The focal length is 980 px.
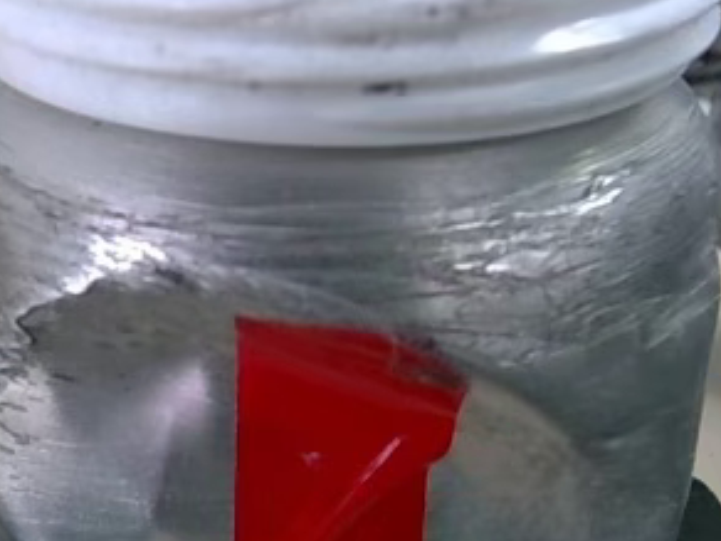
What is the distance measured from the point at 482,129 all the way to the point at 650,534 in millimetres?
29

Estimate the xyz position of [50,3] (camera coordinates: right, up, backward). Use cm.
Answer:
(-1.7, 1.5, -5.3)

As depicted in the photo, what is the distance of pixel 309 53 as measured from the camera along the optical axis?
0.05 metres

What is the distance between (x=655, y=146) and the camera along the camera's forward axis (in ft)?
0.20

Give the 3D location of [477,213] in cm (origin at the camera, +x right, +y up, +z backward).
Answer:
(0.6, 0.3, -5.6)

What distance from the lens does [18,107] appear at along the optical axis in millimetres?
57

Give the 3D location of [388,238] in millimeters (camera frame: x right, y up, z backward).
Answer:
(1, 2, -55)

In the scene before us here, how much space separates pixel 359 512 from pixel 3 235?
0.03 meters

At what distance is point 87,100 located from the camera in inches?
2.14

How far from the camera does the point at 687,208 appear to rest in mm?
64

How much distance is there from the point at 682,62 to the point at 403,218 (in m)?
0.02

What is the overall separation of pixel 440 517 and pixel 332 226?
18mm

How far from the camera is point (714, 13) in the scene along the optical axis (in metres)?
0.06

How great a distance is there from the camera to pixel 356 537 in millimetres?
56

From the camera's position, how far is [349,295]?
55 mm

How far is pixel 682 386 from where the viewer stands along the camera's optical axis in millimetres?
64
